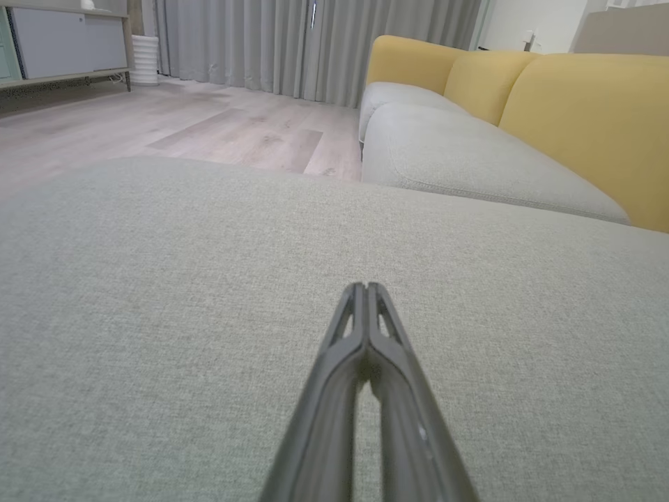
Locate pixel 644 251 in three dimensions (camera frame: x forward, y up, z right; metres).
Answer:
(0.374, 0.001, 0.376)

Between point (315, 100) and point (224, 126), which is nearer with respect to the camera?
point (224, 126)

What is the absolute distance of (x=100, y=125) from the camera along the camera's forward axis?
180.6 centimetres

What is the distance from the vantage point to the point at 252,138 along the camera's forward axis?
198.7 cm

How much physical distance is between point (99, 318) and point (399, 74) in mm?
2806

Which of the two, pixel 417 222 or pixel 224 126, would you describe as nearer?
pixel 417 222

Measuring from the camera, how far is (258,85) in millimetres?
3527

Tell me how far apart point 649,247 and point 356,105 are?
3.467 meters

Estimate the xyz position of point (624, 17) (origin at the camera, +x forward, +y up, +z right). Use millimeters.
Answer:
(1228, 931, 1142)

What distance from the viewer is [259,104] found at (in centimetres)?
286.9

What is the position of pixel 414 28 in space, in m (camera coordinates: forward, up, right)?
(3.171, 2.078, 0.747)

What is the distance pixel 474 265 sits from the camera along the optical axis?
28.8 cm

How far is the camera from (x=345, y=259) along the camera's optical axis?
0.276 meters

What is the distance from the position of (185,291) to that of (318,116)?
9.315 ft

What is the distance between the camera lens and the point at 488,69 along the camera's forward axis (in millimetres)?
1755

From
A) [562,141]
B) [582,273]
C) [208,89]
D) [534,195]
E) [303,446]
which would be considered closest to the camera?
[303,446]

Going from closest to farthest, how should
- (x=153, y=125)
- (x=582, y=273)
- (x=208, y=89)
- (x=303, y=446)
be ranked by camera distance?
1. (x=303, y=446)
2. (x=582, y=273)
3. (x=153, y=125)
4. (x=208, y=89)

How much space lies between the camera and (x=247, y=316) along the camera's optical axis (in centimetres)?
21.6

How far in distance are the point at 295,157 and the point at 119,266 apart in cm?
163.9

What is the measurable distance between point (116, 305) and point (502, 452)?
0.766 ft

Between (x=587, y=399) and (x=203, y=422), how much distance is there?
0.216 meters

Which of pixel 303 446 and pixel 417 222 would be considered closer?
pixel 303 446

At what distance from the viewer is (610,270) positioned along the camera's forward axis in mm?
311
